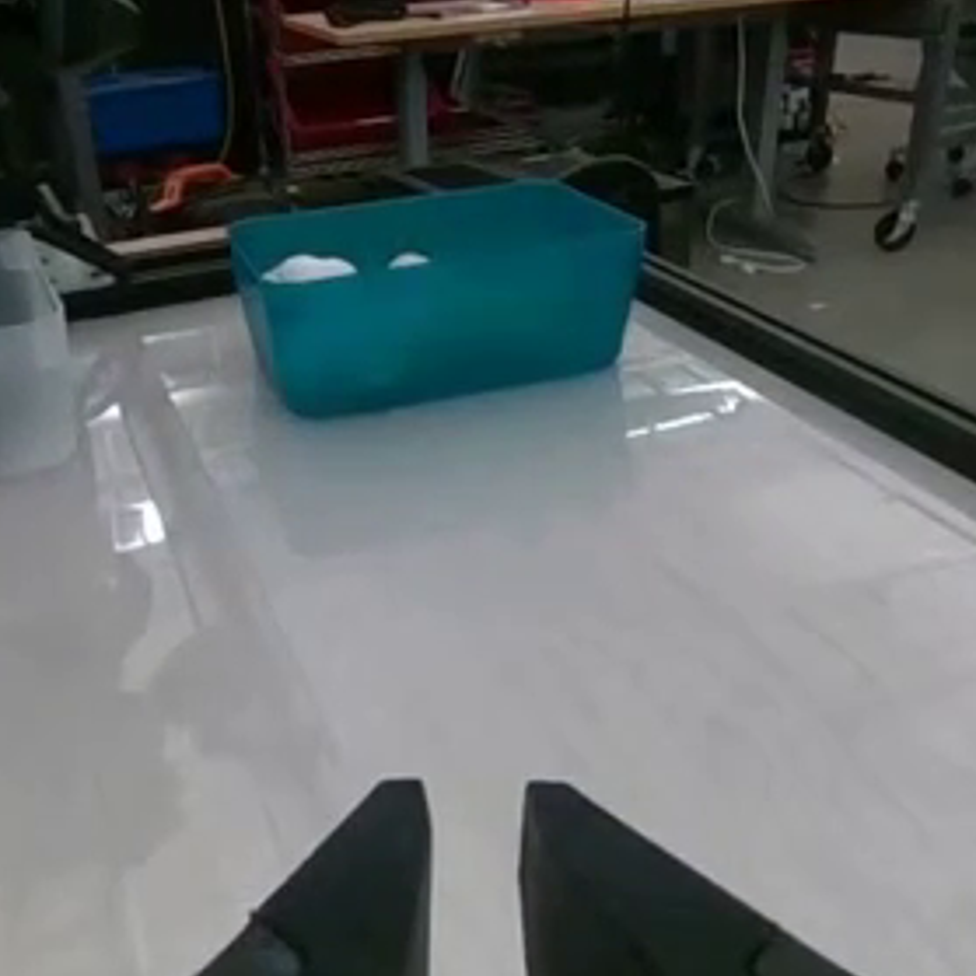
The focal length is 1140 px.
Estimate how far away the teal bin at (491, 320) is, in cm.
52.9
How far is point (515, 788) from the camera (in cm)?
30.6
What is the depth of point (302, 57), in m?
3.276
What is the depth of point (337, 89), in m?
3.501
